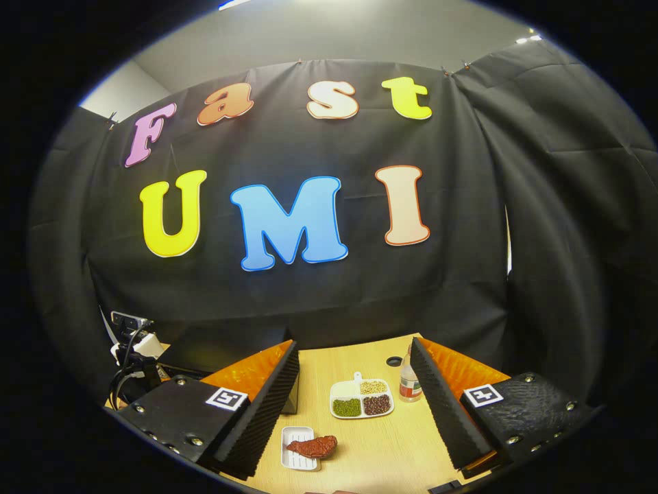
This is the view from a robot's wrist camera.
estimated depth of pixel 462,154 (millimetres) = 625
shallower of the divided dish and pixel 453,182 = divided dish
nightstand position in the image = not found
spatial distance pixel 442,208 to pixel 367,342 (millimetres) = 591
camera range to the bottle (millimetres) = 359
